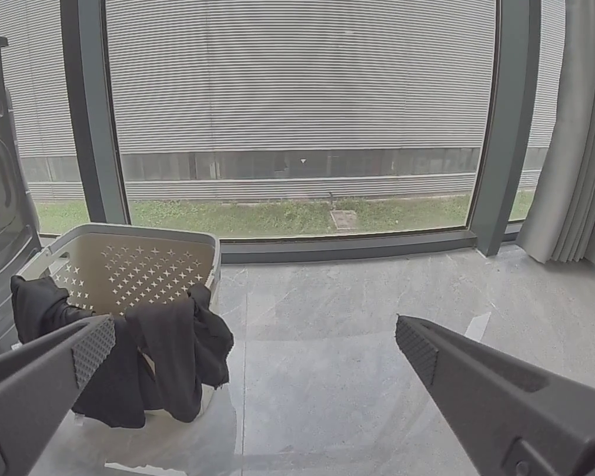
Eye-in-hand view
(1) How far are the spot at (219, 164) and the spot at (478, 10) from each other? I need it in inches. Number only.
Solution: 43.5
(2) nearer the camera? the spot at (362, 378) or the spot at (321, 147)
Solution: spot at (362, 378)
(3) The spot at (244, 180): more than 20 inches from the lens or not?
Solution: Yes.
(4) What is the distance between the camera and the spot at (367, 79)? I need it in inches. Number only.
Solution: 36.4
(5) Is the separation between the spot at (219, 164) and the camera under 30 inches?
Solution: No.
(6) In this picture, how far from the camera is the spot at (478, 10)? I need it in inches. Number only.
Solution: 33.1
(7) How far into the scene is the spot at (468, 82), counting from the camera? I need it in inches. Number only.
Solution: 38.5
